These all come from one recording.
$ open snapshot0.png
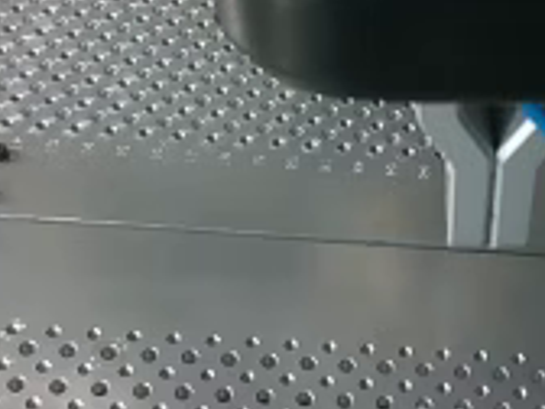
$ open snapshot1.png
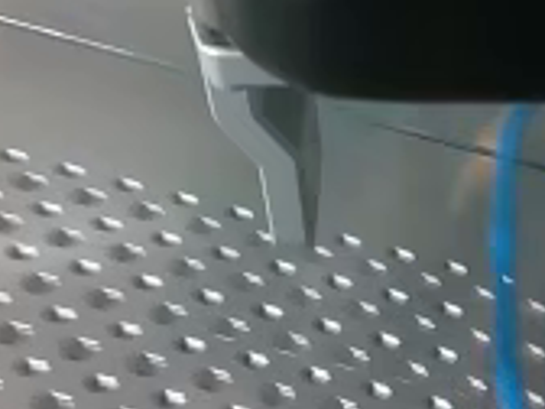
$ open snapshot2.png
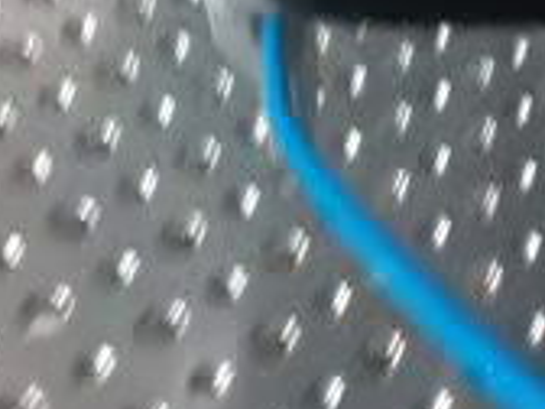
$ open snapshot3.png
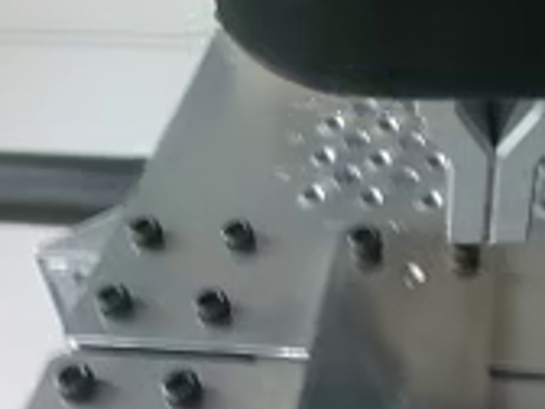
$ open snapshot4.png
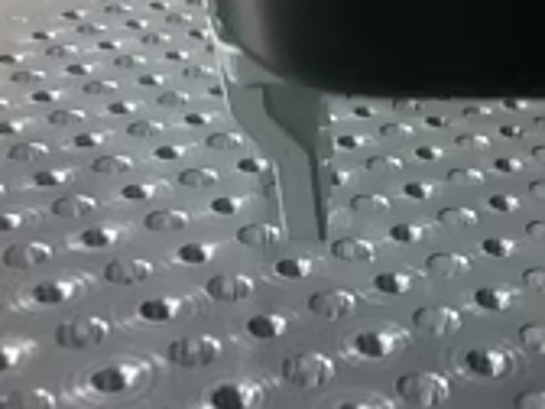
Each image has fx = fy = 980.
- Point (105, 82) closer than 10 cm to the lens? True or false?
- False.
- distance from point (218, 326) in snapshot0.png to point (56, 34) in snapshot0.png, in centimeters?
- 25 cm.
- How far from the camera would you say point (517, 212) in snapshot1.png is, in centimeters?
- 38 cm.
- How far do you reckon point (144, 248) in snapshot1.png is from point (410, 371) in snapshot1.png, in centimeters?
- 10 cm.
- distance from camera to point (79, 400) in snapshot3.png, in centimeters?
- 28 cm.
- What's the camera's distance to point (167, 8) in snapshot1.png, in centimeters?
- 43 cm.
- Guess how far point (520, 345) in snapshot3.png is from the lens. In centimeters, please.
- 27 cm.
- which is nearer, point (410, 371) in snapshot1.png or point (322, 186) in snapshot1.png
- Point (410, 371) in snapshot1.png.
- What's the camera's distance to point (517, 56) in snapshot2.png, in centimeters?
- 25 cm.
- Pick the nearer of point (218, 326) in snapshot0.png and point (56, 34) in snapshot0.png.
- Point (218, 326) in snapshot0.png.
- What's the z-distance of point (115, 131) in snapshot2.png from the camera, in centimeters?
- 22 cm.
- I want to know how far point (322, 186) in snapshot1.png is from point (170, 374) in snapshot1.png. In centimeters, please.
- 10 cm.
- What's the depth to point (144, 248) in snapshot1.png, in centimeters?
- 34 cm.
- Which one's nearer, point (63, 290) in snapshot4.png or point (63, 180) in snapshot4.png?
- Point (63, 290) in snapshot4.png.
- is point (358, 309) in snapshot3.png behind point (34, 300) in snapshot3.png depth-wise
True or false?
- False.
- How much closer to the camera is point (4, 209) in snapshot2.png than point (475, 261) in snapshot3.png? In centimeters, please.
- 9 cm.
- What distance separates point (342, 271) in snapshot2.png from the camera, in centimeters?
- 20 cm.
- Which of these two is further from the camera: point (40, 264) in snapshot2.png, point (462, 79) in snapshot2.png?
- Point (462, 79) in snapshot2.png.
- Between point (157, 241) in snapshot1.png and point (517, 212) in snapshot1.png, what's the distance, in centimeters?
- 14 cm.
